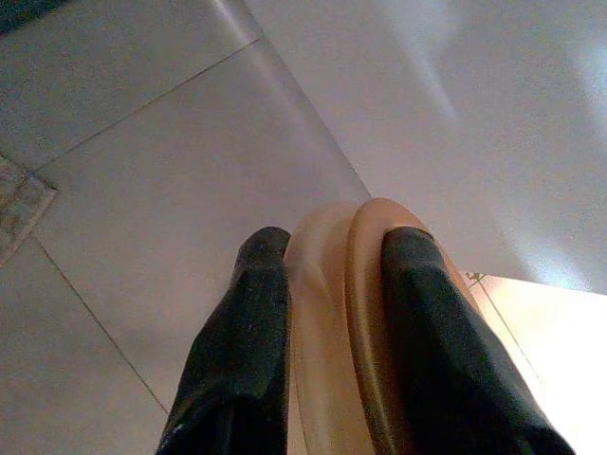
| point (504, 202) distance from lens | 41cm |
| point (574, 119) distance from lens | 27cm |
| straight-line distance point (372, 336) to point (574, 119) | 28cm |
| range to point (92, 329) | 65cm |
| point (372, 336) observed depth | 7cm |
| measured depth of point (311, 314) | 8cm |
